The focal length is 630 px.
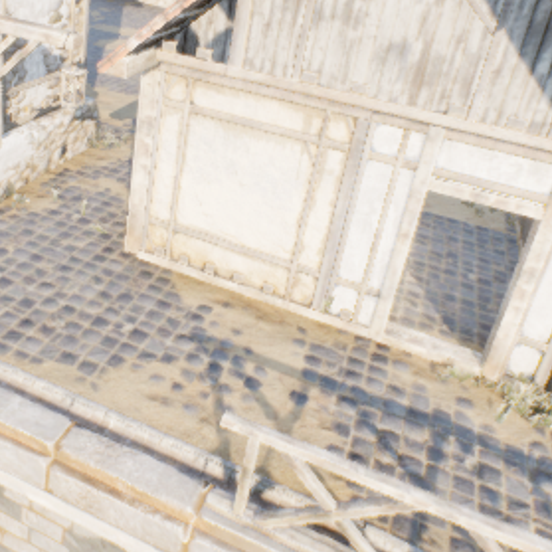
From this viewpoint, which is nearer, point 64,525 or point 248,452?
point 248,452

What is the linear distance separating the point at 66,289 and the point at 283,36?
429 cm

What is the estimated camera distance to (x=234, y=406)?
23.7ft

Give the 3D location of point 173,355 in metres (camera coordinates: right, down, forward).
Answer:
(-1.26, 0.89, 7.67)

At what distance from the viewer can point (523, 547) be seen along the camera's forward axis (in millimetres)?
5157

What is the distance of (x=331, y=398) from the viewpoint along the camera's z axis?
7.68 metres

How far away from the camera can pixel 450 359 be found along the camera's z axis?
8.58 m

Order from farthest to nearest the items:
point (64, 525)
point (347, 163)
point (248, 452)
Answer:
point (347, 163), point (64, 525), point (248, 452)

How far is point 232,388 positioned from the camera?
7445 millimetres

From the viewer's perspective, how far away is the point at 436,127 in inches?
283

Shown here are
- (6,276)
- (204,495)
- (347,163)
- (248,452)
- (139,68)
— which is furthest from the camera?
(6,276)

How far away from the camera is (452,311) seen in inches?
383

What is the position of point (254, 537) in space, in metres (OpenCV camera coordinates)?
(-0.24, 2.13, 5.86)

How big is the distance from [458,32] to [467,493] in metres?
4.59

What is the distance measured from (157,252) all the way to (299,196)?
2.32 m

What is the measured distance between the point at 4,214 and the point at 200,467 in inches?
211

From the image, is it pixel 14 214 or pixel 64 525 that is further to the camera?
pixel 14 214

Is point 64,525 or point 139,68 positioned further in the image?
point 139,68

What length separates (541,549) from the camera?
5.12 meters

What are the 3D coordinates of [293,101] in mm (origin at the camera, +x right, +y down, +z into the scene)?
(198, -2106, 7457)

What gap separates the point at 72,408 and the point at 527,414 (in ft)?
16.9

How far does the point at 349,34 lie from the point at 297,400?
4.11m

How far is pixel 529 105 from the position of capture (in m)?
6.78
